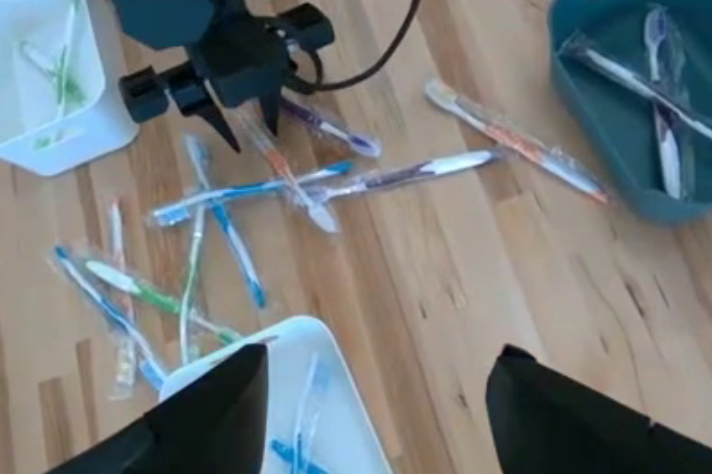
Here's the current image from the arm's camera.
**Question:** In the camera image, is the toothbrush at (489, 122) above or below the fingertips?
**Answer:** Above.

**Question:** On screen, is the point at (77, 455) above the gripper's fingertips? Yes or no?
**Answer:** No.

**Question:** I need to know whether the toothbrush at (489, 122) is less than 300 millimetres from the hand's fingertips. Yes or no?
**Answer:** No.

